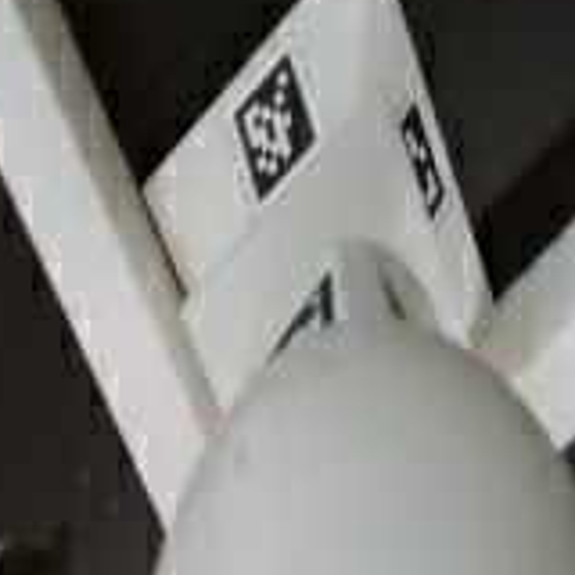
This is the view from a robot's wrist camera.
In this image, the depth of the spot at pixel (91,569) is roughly 0.214 m.
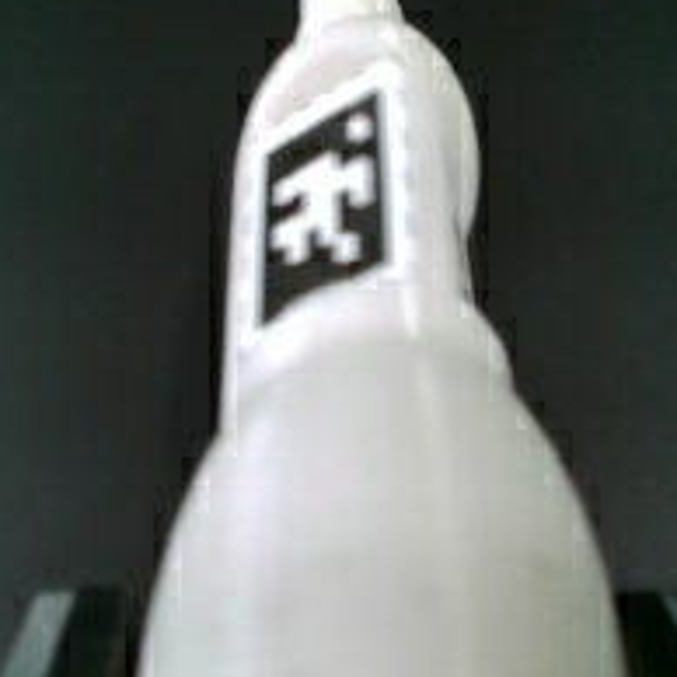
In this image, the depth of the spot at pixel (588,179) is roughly 0.130 m.
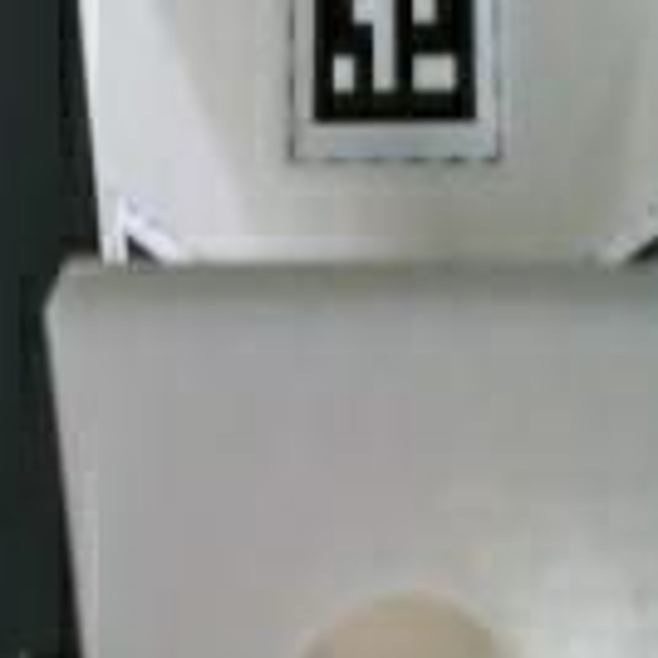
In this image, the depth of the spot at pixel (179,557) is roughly 0.064 m.
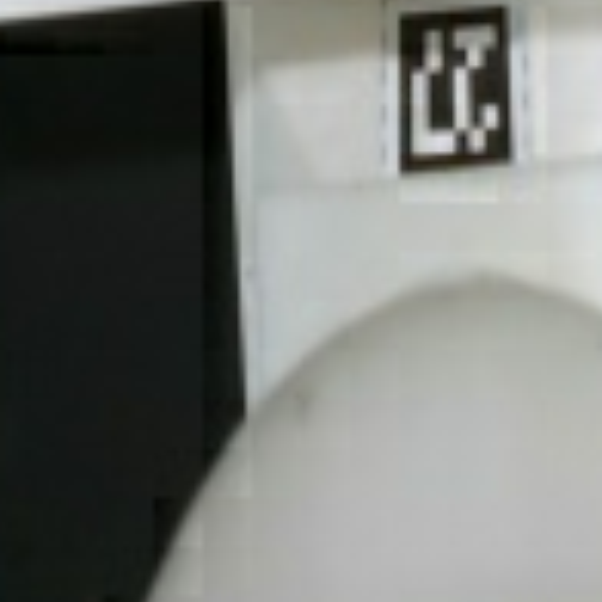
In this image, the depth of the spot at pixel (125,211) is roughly 0.201 m.
